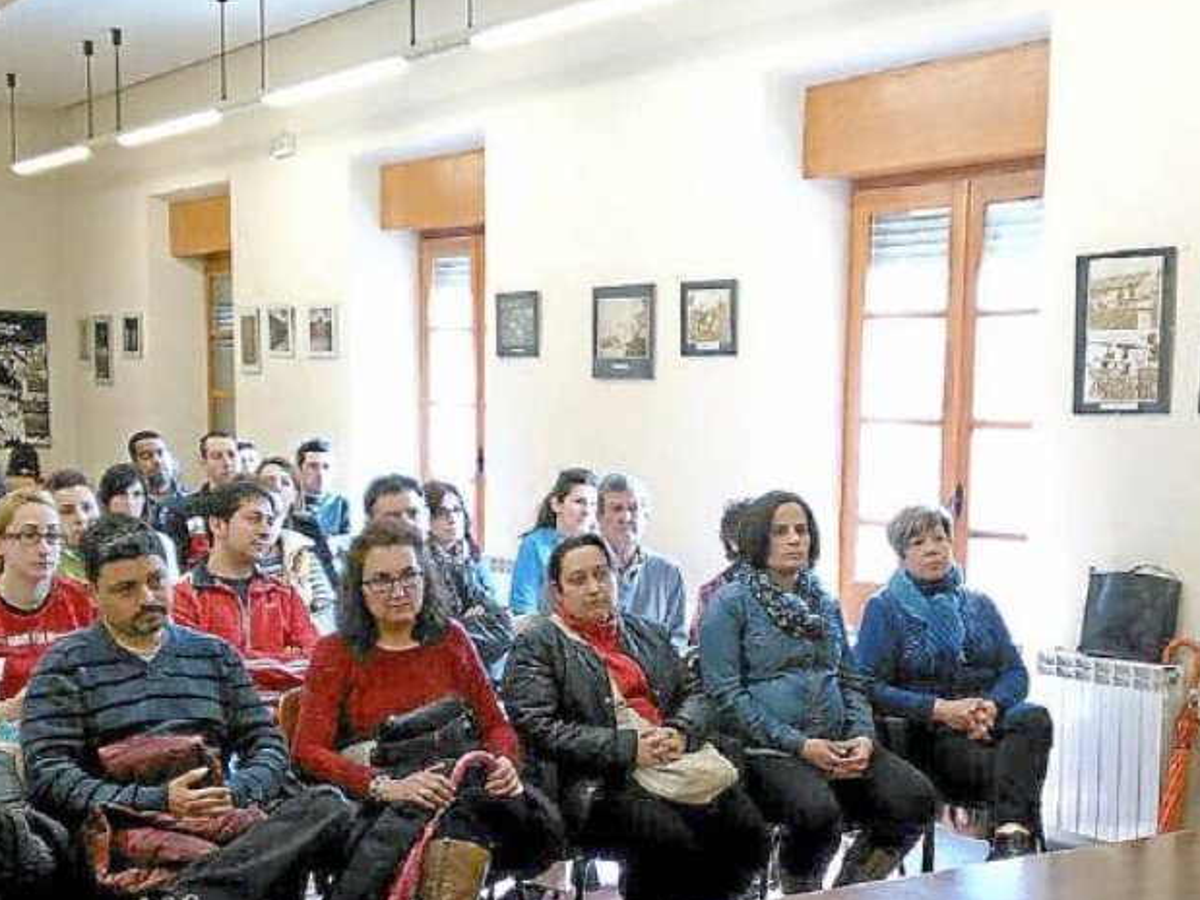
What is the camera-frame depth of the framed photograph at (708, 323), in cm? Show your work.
Edge pixels: (708, 280), (708, 357)
True size across the line of sight: about 31.7 cm
Size in pixels = 357 - 280 = 77 px
Focal length: about 1490 px
Distance from the camera = focal length * true size / size in pixels = 1490 * 31.7 / 77 = 613.4 cm
